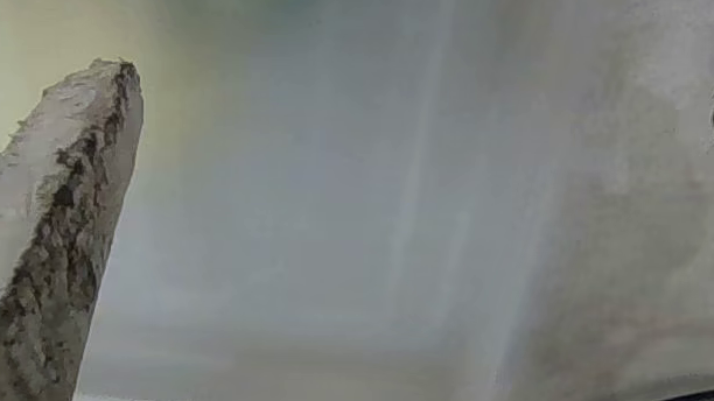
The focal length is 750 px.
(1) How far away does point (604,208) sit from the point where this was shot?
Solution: 249 mm
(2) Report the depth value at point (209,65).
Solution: 215 mm
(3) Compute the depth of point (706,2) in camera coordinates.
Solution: 210 mm
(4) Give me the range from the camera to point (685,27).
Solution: 214 mm
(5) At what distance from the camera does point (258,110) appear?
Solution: 225 mm
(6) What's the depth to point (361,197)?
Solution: 243 mm
